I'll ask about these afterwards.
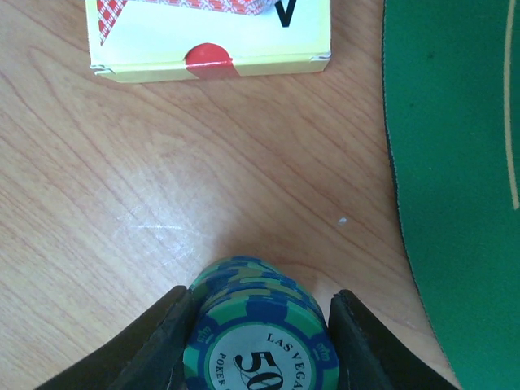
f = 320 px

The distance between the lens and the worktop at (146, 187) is 4.4 inches.
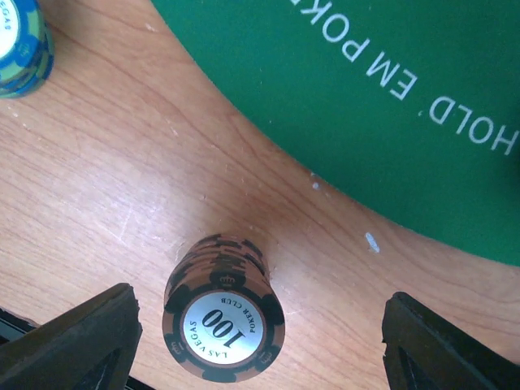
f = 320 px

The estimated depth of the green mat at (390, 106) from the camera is 5.0 inches.
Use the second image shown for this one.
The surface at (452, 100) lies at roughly 4.9 inches from the camera.
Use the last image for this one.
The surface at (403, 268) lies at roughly 5.5 inches from the camera.
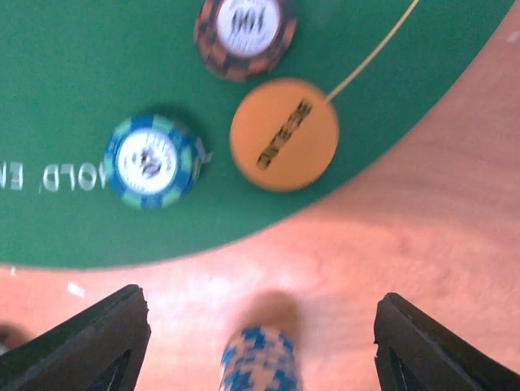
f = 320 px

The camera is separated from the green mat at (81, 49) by 5.9 inches.
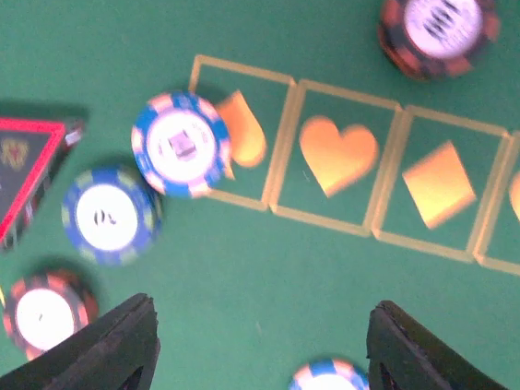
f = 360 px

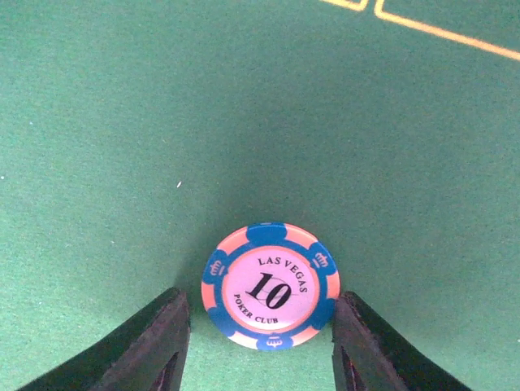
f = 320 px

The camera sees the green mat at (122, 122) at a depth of 3.3 inches.
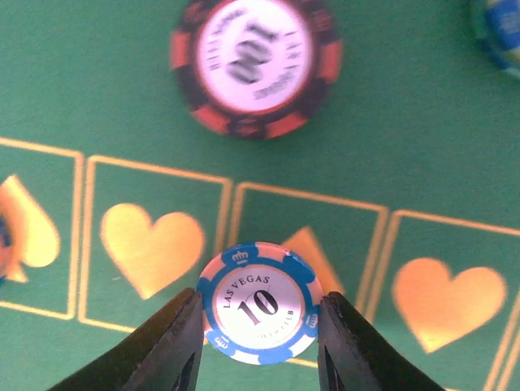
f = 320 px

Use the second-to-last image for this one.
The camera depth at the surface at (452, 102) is 3.2 inches.
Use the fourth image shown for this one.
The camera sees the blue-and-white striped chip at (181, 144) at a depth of 5.7 inches.
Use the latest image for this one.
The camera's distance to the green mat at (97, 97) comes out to 3.6 inches.
